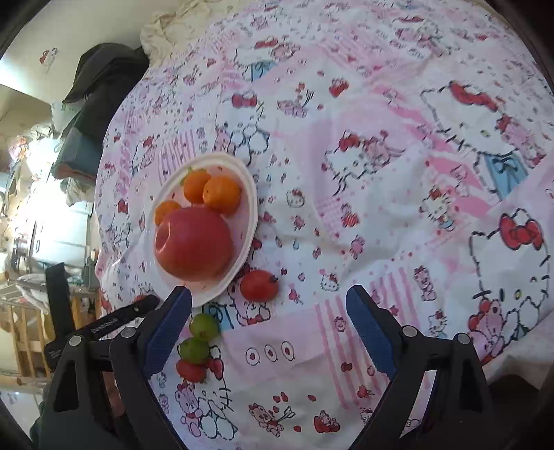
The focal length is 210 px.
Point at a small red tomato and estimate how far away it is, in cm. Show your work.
Position in the image: (259, 285)
Opposite edges: (240, 285), (278, 285)
Span in pixels = 278 − 240 = 38 px
Real span ≈ 3.4 cm
Depth = focal length × real span ÷ span in pixels = 210 × 3.4 ÷ 38 = 18.8 cm
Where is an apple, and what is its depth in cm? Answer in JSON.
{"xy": [194, 242], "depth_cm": 19.2}
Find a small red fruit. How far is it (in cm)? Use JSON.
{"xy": [190, 370], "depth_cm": 19.0}
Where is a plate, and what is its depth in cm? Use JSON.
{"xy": [251, 222], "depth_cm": 21.1}
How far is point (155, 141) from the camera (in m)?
0.376
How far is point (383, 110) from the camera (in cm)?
16.6
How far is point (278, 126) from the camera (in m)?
0.232
